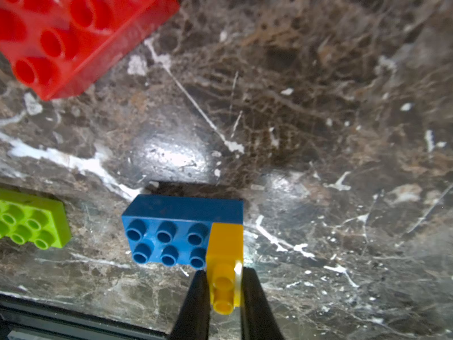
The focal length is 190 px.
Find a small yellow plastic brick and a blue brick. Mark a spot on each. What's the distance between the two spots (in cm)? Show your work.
Small yellow plastic brick: at (225, 247), depth: about 8.3 cm
Blue brick: at (168, 223), depth: about 9.9 cm
Difference in the image plane: about 3.0 cm
Depth difference = 9.9 - 8.3 = 1.6 cm
Distance = sqrt(difference in the image plane^2 + depth difference^2) = sqrt(3.0^2 + 1.6^2) = 3.4 cm
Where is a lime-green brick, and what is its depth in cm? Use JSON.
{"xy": [3, 213], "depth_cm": 11.6}
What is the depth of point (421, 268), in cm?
12.2
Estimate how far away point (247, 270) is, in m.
0.090
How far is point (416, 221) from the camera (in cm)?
10.7
